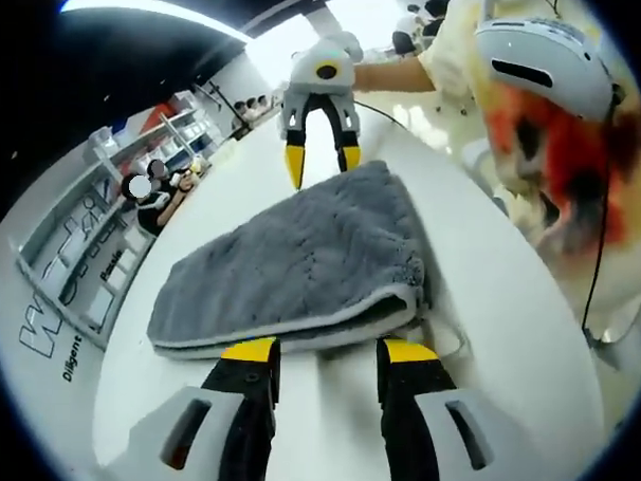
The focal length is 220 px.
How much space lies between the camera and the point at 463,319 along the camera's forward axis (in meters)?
0.102

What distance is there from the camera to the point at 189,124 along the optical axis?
341.6cm

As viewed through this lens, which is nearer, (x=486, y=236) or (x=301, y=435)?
(x=301, y=435)

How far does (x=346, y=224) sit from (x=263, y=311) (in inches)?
3.30

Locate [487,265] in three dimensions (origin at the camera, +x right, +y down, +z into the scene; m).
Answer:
(0.104, 0.016, 0.112)

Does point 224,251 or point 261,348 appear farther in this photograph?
point 224,251

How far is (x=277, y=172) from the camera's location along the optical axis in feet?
1.441

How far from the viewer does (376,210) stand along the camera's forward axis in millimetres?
154

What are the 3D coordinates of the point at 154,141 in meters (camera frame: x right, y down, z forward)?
(-2.908, -1.738, 2.851)

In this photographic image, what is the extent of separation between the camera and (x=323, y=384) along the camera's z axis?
12.2 cm

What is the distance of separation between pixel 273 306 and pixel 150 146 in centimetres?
420.5

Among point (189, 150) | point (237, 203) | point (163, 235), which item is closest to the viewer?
point (237, 203)

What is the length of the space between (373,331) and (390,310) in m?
0.016

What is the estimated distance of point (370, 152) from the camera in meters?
0.286

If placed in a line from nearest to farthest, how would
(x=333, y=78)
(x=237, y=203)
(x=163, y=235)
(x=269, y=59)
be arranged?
(x=333, y=78)
(x=237, y=203)
(x=163, y=235)
(x=269, y=59)

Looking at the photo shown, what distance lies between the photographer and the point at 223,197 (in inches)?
22.81

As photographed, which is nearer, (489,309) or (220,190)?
(489,309)

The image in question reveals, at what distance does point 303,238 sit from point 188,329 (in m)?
0.147

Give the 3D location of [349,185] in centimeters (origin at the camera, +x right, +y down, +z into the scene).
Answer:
(2.4, -4.7, 18.6)

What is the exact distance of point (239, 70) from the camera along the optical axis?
422.3cm

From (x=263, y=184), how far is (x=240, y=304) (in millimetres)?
323

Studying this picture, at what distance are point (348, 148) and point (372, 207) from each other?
0.398 feet

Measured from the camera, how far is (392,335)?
0.121m
